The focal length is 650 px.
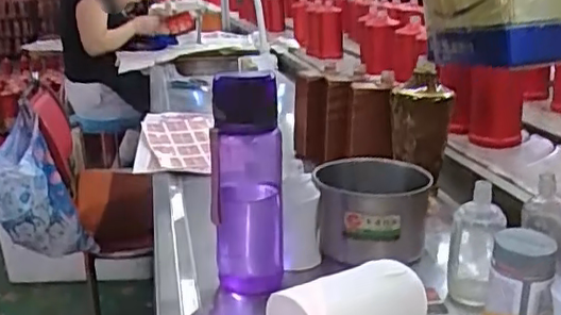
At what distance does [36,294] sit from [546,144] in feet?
5.591

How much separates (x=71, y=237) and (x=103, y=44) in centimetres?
131.1

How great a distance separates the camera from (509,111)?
118.9 centimetres

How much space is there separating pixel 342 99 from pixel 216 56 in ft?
4.661

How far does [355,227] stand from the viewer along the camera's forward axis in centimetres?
72.5

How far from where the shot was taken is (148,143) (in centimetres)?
115.6

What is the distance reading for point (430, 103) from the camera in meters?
0.942

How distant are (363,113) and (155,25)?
1651 mm

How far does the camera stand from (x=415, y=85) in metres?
0.964

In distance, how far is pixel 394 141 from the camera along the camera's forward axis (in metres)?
1.022

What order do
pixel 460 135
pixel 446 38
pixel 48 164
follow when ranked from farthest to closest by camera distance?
pixel 48 164, pixel 460 135, pixel 446 38

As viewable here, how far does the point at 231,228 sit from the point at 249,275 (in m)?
0.061

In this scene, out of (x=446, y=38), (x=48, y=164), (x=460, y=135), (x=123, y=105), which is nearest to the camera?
(x=446, y=38)

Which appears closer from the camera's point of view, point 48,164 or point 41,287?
point 48,164

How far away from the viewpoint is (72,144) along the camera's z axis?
5.695 ft

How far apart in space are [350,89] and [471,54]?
576mm

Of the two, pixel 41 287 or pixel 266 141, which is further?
pixel 41 287

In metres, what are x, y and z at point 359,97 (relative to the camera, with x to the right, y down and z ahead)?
(0.129, -0.098, 1.060)

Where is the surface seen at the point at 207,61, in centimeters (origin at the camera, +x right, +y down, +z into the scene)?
(-27.0, -35.7, 241.4)

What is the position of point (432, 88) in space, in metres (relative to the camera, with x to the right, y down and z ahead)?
(0.219, -0.098, 0.930)

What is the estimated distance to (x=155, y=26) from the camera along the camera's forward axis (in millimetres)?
2532

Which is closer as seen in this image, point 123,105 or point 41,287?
point 41,287

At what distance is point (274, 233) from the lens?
67.8 centimetres
